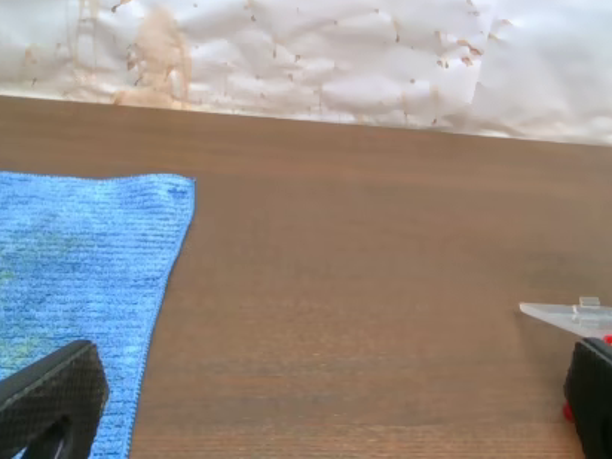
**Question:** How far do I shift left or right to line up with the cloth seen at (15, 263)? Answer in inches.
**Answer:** 9.0 left

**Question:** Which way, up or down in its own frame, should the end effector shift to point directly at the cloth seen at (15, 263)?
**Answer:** down

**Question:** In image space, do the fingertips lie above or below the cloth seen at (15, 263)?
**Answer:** below

